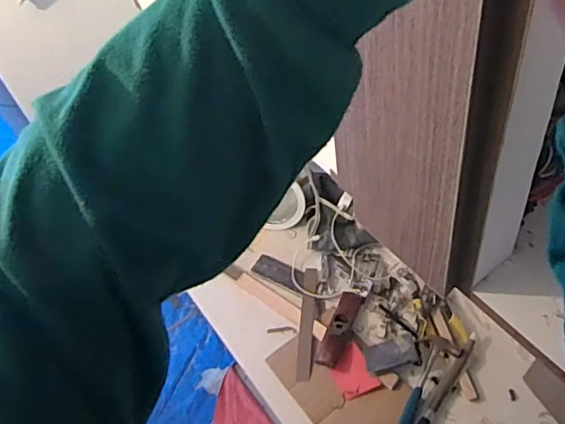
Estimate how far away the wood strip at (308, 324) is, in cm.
125.7
